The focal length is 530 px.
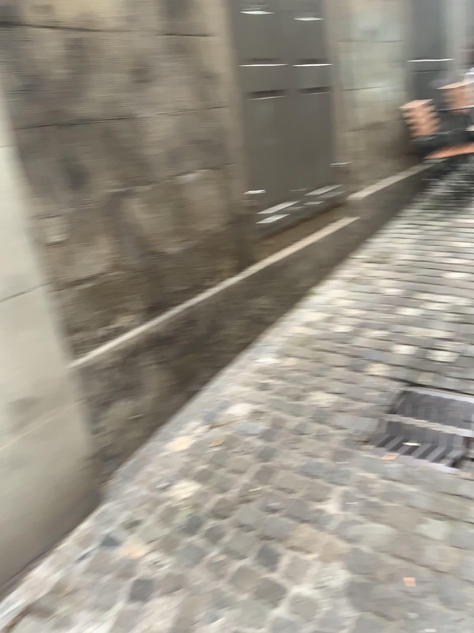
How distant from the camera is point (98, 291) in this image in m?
2.15

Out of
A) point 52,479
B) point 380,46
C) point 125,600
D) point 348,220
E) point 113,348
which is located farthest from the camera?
point 380,46

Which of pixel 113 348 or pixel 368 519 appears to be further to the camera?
pixel 113 348

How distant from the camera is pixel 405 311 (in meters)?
3.10

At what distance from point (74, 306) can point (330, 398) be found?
1241 millimetres

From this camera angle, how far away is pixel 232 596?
5.36ft

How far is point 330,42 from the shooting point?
3.60 m

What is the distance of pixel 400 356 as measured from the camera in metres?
2.70

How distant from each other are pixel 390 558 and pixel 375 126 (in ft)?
12.0

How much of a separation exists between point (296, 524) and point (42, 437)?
0.95 metres

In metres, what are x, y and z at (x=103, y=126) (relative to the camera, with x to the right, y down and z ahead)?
(-0.53, -0.74, 2.12)

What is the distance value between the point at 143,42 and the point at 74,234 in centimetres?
90

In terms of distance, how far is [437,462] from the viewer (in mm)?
1971

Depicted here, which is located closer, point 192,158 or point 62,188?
point 62,188

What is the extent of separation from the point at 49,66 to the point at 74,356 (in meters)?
1.06

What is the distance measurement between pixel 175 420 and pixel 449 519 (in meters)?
1.29

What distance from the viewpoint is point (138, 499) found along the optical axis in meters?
2.11

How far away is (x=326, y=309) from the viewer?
3279 millimetres

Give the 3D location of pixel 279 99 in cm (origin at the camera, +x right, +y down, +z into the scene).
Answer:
(26, -126, 314)

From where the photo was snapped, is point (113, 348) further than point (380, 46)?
No

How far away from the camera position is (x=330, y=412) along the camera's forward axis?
2383 mm

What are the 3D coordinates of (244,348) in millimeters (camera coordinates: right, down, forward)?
(48, 221, 2973)

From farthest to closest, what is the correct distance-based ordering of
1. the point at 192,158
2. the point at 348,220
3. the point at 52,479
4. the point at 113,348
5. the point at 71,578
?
1. the point at 348,220
2. the point at 192,158
3. the point at 113,348
4. the point at 52,479
5. the point at 71,578
